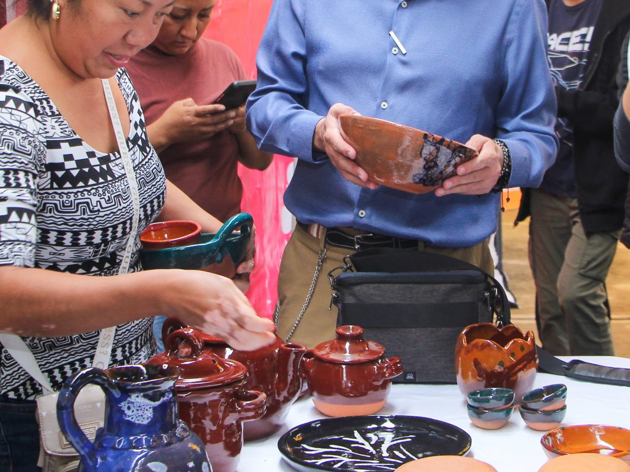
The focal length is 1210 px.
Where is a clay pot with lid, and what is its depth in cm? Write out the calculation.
Position in the image: (211, 398)
Endpoints: (181, 329), (235, 471)
Size in pixels = √((235 - 181)² + (471 - 329)²) = 152 px
Real size ≈ 18.0 cm
Distance from the camera = focal length · real size / size in pixels = 1210 · 18.0 / 152 = 143.3 cm
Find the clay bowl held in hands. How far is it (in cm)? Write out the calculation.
Position in the image: (402, 153)
Endpoints: (340, 129), (455, 170)
Size in pixels = √((455 - 340)² + (170 - 129)²) = 122 px
Real size ≈ 17.3 cm
Distance from the camera = focal length · real size / size in pixels = 1210 · 17.3 / 122 = 171.6 cm
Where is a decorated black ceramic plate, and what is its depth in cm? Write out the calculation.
Position in the image: (367, 445)
Endpoints: (282, 452), (470, 438)
Size in pixels = √((470 - 282)² + (452 - 438)²) = 189 px
Real size ≈ 23.9 cm
Distance from the camera = focal length · real size / size in pixels = 1210 · 23.9 / 189 = 153.0 cm
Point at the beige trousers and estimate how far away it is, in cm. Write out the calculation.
Position in the image: (316, 290)
Endpoints: (279, 299), (486, 242)
Size in pixels = √((486 - 279)² + (299 - 242)²) = 215 px
Real size ≈ 35.3 cm
Distance from the camera = focal length · real size / size in pixels = 1210 · 35.3 / 215 = 198.7 cm
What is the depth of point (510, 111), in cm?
203.9
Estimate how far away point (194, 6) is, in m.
2.355
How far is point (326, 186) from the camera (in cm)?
197.6
